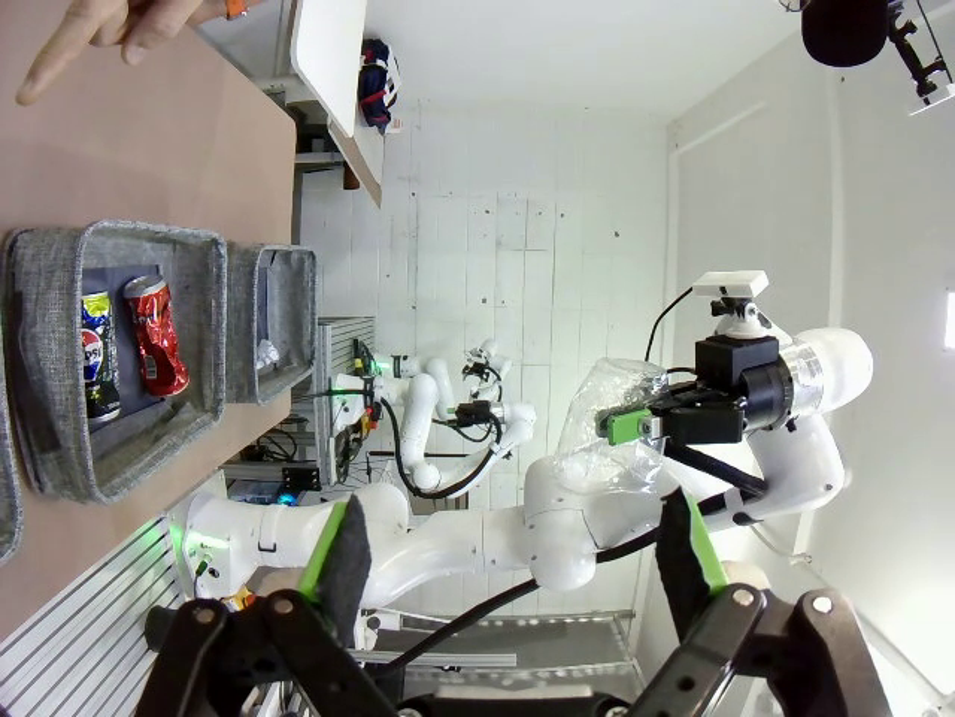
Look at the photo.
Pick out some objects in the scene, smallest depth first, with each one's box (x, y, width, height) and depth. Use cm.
- gray fabric basket: [6, 221, 221, 281]; 32.8 cm
- crushed pepsi can: [81, 293, 40, 133]; 37.5 cm
- crushed red can: [124, 275, 66, 122]; 51.0 cm
- gray fabric basket: [227, 243, 89, 162]; 92.3 cm
- dark blue bag: [358, 39, 43, 94]; 216.4 cm

